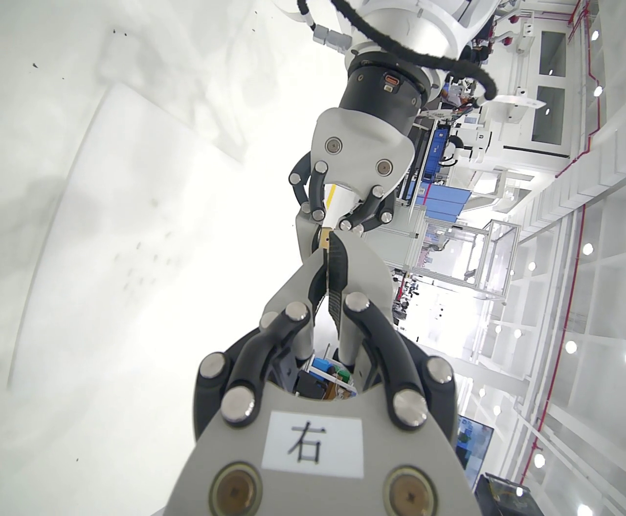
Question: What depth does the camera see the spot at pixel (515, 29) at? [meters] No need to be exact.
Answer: Looks like 4.52 m.

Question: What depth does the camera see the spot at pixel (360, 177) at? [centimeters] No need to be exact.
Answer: That's 18 cm.

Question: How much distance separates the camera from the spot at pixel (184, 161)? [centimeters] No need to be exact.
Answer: The depth is 26 cm.

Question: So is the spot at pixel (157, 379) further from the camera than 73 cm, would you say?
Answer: Nope

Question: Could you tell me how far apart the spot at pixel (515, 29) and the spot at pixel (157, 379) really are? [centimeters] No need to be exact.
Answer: approx 810 cm

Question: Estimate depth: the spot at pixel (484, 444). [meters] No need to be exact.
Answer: 1.45 m from the camera.

